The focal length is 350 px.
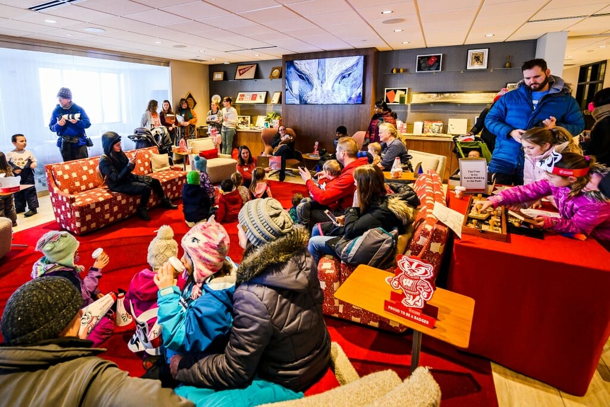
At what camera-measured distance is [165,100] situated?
8555 millimetres

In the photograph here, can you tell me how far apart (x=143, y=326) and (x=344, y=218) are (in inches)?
60.7

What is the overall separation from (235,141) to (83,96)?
11.9 ft

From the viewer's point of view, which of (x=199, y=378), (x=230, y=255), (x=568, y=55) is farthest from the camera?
(x=568, y=55)

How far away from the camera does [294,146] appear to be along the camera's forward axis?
845 centimetres

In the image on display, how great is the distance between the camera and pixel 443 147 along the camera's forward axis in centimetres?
695

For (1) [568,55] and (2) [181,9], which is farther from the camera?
(1) [568,55]

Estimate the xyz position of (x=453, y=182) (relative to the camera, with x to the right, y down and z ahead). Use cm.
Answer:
(138, -20, 325)

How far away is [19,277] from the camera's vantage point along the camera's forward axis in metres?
3.20

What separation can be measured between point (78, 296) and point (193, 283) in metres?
0.57

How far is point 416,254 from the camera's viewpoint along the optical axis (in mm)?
2219

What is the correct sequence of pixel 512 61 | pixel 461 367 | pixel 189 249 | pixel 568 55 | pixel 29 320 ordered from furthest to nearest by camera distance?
pixel 568 55
pixel 512 61
pixel 461 367
pixel 189 249
pixel 29 320

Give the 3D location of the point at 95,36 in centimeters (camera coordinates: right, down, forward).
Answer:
(-353, -281, 584)

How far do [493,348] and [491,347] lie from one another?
0.04 ft

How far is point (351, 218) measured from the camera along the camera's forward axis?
2443mm

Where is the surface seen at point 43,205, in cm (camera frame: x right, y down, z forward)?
(-399, 4, 530)

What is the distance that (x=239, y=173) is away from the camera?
4.64 metres

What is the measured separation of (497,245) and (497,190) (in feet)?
3.13

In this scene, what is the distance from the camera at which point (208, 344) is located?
1287 mm

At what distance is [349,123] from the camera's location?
7.91 m

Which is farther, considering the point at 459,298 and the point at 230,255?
the point at 230,255

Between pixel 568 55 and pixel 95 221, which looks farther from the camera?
pixel 568 55

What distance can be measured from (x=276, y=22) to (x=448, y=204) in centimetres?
369
